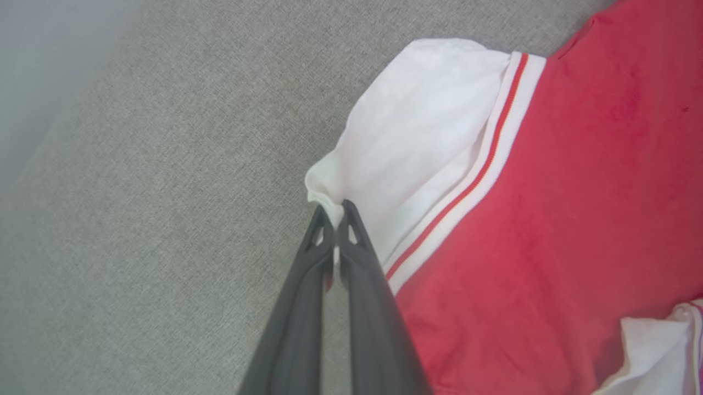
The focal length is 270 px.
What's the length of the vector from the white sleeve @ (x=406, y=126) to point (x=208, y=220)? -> 131 millimetres
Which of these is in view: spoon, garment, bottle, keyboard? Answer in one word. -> Garment
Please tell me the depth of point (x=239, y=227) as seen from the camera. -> 160 millimetres
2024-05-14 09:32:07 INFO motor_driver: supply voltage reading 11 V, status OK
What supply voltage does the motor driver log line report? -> 11 V
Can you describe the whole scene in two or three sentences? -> A red and white piece of clothing lies spread out on a plain grey textured surface. A dark two-fingered gripper reaches in from the bottom edge and its tips are at a corner of the white fabric. A white band with a red stripe runs along the border between the white and red parts.
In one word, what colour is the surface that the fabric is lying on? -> Grey
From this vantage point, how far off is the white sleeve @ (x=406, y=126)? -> 157 millimetres
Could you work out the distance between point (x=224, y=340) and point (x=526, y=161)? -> 213 millimetres
